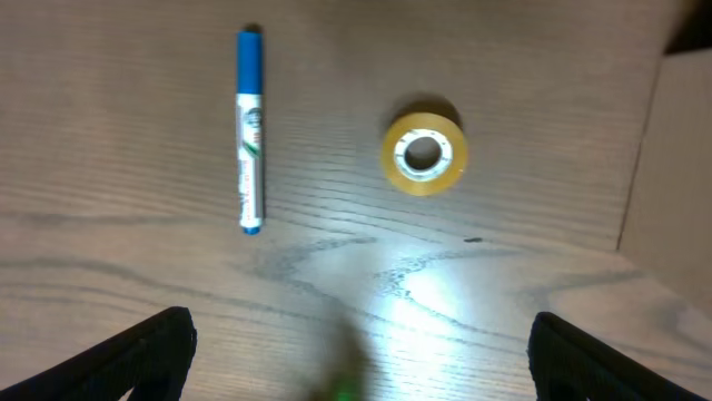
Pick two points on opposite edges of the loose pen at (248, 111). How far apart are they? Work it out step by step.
Actual size ≈ 14.0 cm
Endpoints: (248, 29), (250, 234)
Apparent size = √((250 − 248)² + (234 − 29)²) = 205 px
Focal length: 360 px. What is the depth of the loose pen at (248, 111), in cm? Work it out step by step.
Distance = focal length × actual size ÷ apparent size = 360 × 14.0 ÷ 205 = 24.6 cm
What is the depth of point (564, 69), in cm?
23.2
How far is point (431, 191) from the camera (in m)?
0.24
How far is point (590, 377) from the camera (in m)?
0.07
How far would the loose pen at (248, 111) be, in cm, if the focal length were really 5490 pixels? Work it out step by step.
Distance = focal length × actual size ÷ apparent size = 5490 × 14.0 ÷ 205 = 374.9 cm
